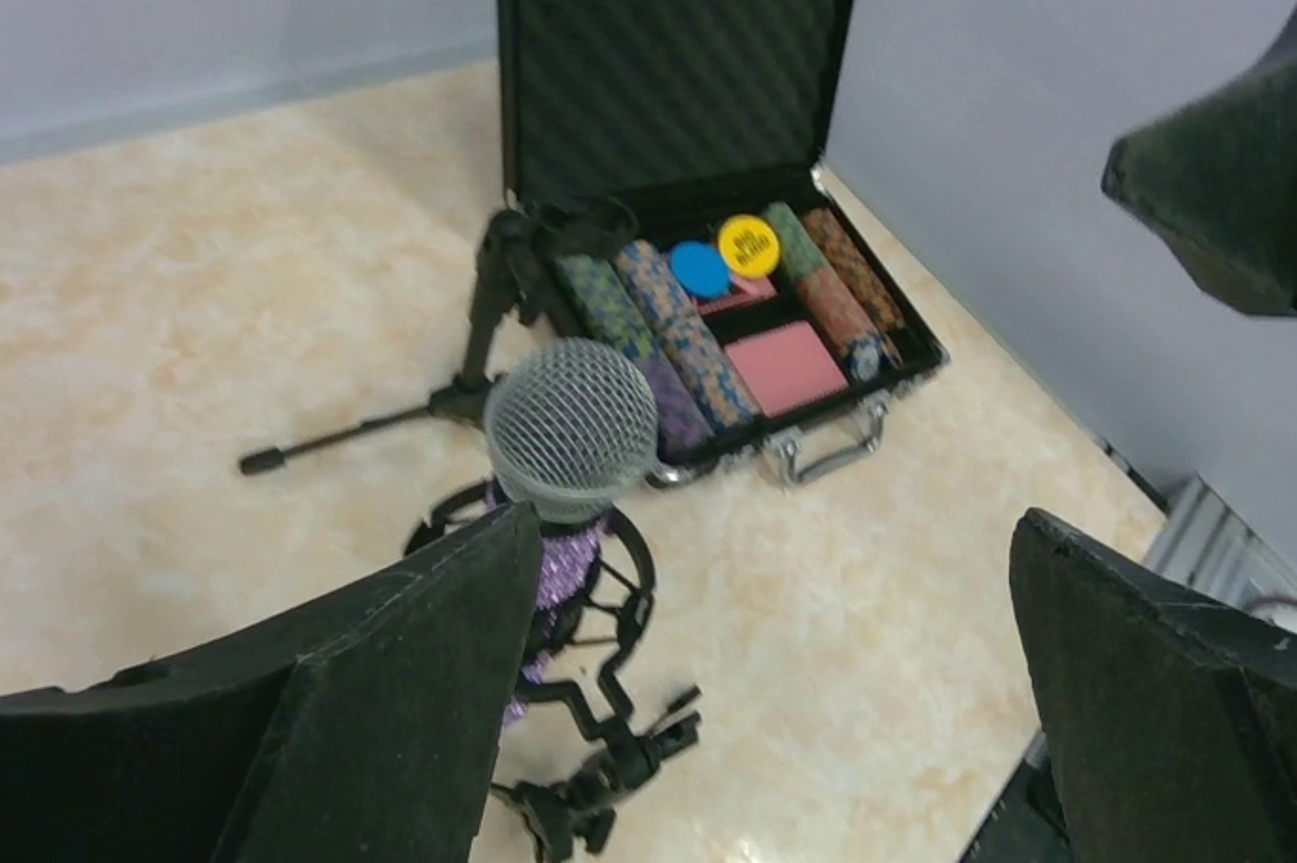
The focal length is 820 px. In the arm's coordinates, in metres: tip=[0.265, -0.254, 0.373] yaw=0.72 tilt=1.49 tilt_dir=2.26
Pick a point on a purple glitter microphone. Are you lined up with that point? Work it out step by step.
Purple glitter microphone: at (572, 411)
Spot straight below the gripper: (501, 832)
Offset right in the image ≈ -0.030 m (as if seen from straight overhead; perspective puts the point's pixel right of the landing spot)
Offset up in the image ≈ 0.069 m
Image right, in the arm's axes = (cos(yaw), sin(yaw)) = (cos(0.72), sin(0.72)) = (0.752, 0.659)
Image up, in the arm's axes = (-sin(yaw), cos(yaw)) = (-0.659, 0.752)
Move = offset right × image right + offset up × image up = -0.030 × (0.752, 0.659) + 0.069 × (-0.659, 0.752) = (-0.068, 0.032) m
Target = tip + move = (0.265, -0.254) + (-0.068, 0.032) = (0.197, -0.222) m
Distance to move = √((-0.068)² + 0.032²) = 0.075 m
Lined up (within 0.02 m)? 0.075 ≥ 0.02, so no
